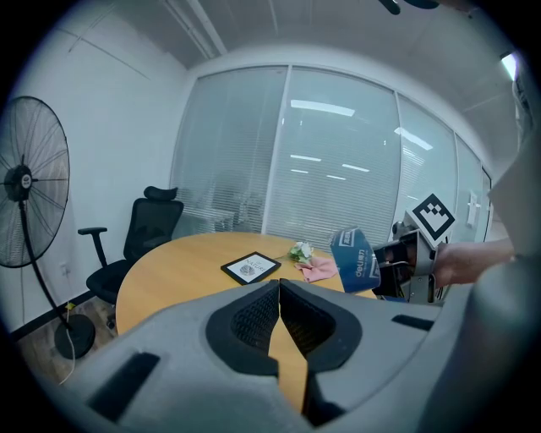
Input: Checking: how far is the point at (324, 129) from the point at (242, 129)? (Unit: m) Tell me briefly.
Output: distance from the point at (324, 129) to the point at (242, 129) is roughly 0.655 m
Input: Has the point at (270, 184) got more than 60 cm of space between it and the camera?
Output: yes
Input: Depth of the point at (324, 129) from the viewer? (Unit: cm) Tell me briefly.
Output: From the viewpoint of this photo, the point at (324, 129) is 82.8 cm away.
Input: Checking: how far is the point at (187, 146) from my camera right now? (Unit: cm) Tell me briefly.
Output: Looking through the camera, the point at (187, 146) is about 100.9 cm away.
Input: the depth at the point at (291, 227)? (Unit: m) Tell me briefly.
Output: The camera sees the point at (291, 227) at a depth of 0.965 m.
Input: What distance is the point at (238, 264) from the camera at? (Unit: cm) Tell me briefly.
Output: The point at (238, 264) sits 49.1 cm from the camera.
